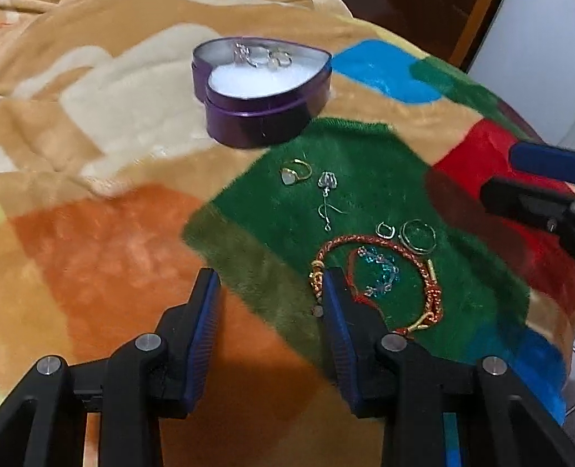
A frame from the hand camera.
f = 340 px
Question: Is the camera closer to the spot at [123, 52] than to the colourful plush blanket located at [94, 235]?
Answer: No

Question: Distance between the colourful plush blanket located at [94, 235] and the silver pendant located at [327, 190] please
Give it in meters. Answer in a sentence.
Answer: The estimated distance from the silver pendant located at [327, 190] to the colourful plush blanket located at [94, 235] is 0.126 meters.

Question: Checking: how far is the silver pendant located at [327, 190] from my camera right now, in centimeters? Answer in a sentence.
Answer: The range from the camera to the silver pendant located at [327, 190] is 19.0 centimeters.

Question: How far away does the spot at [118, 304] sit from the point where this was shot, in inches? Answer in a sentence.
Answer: The depth of the spot at [118, 304] is 4.4 inches.

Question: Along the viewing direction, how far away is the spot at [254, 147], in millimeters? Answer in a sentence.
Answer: The distance from the camera to the spot at [254, 147] is 202 millimeters.

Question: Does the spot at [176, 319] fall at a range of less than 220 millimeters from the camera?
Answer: Yes

